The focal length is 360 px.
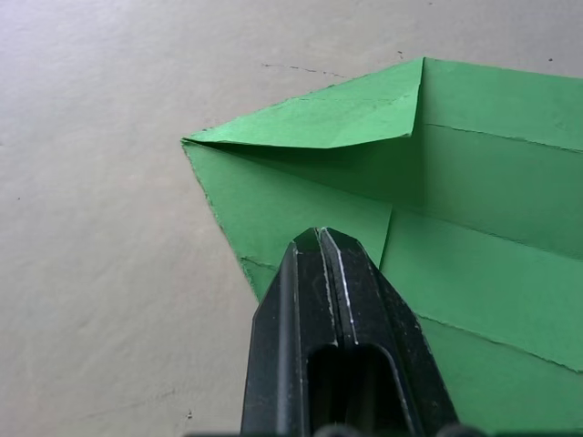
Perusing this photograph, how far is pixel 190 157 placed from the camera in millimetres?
117

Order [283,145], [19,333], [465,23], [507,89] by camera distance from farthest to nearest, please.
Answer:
[465,23] → [507,89] → [283,145] → [19,333]

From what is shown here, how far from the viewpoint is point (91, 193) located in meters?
0.108

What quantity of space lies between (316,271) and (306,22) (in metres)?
0.132

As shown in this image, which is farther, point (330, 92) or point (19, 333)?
point (330, 92)

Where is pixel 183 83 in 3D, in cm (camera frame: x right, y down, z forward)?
(-4.1, -5.1, 13.5)

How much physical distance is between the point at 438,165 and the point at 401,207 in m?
0.021

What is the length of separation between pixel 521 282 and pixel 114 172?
4.89 inches

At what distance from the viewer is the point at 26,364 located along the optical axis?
0.085 m

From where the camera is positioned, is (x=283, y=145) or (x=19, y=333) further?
(x=283, y=145)

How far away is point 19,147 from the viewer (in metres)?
0.114

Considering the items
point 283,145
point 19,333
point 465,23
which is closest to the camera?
point 19,333

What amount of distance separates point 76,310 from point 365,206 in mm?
85

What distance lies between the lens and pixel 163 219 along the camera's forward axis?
0.348 feet

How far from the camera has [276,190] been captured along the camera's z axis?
0.363 ft

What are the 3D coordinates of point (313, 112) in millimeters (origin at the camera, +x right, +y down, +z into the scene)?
(8, -36, 123)

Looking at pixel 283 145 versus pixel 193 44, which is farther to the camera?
pixel 193 44

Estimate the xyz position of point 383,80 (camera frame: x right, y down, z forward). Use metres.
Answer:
(0.035, -0.052, 0.135)

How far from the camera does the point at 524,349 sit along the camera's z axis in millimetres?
88

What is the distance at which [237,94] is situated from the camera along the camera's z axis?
0.440ft

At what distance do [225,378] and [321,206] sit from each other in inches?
2.13

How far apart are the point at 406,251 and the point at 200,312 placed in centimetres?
5.9

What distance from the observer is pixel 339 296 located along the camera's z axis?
6.5 cm
